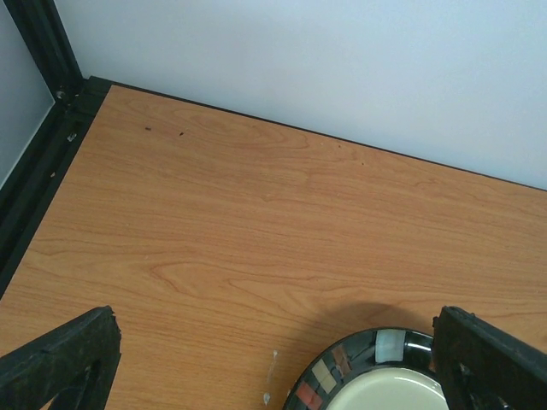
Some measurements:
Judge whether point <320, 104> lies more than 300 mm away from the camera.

Yes.

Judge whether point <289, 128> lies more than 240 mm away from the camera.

Yes.

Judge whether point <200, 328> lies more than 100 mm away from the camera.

Yes.

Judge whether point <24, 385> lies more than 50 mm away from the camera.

Yes.

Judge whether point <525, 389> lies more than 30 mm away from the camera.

Yes.

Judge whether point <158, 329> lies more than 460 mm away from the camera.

No.

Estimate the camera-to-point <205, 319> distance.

Around 286 mm.

